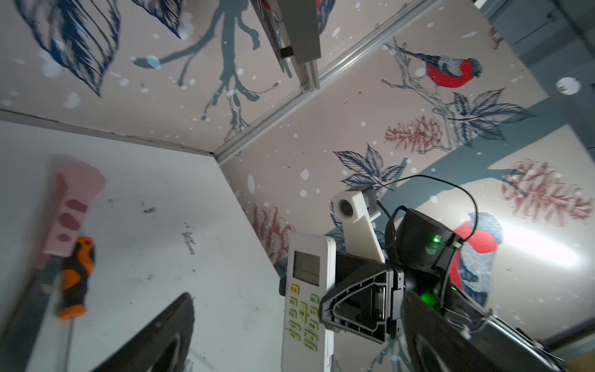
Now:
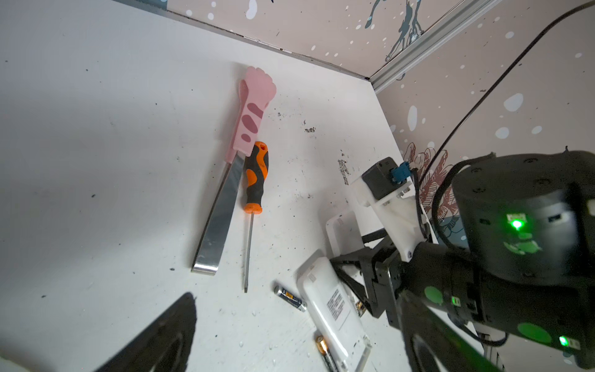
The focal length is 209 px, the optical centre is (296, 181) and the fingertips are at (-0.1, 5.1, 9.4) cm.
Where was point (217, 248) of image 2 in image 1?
out of view
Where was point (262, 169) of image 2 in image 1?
[85, 265]
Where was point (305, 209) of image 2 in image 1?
[145, 291]
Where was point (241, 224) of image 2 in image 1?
[56, 335]
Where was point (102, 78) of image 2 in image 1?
out of view
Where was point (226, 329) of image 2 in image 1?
out of view
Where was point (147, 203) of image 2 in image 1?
out of view
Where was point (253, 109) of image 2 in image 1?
[73, 206]
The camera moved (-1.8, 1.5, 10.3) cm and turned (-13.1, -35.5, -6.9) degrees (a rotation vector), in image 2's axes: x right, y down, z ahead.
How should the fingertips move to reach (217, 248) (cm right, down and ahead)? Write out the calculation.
Match in image 1: out of view, so can't triangulate
Depth by eye ≈ 19.0 cm
Right of the camera ≈ -7.1 cm
Down from the camera ≈ 5.7 cm
From the fingertips = (right, down, depth) − fingertips = (-7.1, 5.7, 19.0) − (-0.1, 5.1, 9.4) = (-7.0, 0.6, 9.6) cm
Would the fingertips close on that exact spot? no
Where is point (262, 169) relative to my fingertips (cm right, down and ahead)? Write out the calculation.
Match in image 1: (85, 265)
Lens distortion: small, but non-square pixels can throw off triangulation
Depth by eye ≈ 23.5 cm
Right of the camera = (x − centre x) × depth ÷ focal length = (262 − 296) × 23.5 ÷ 209 = -3.8 cm
Down from the camera = (y − centre y) × depth ÷ focal length = (169 − 181) × 23.5 ÷ 209 = -1.3 cm
From the fingertips = (right, down, depth) − fingertips = (-3.8, -1.3, 23.5) − (-0.1, 5.1, 9.4) = (-3.7, -6.4, 14.1) cm
Would the fingertips close on that exact spot? no
